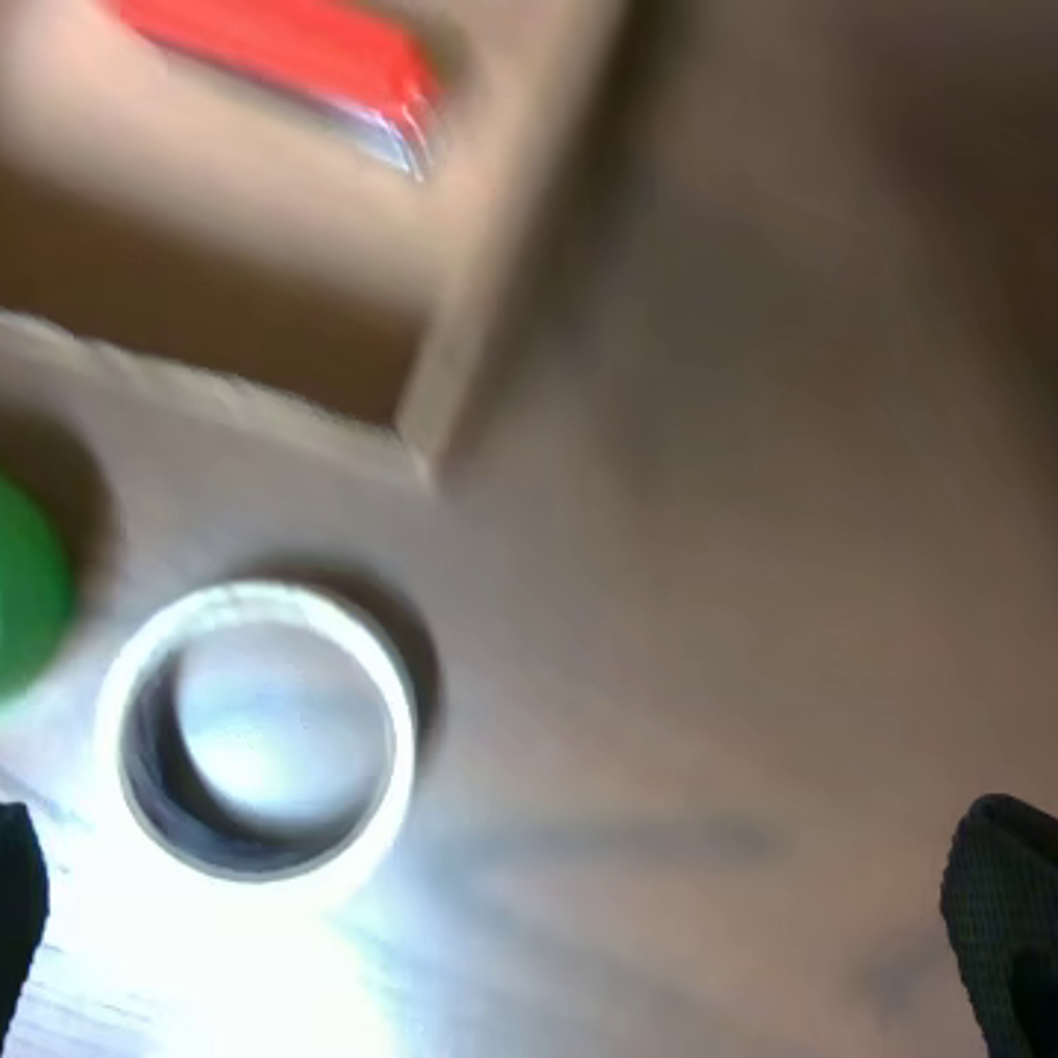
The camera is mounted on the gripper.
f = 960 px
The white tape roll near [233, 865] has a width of 9.8cm.
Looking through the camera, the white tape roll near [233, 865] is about 28.8cm away.
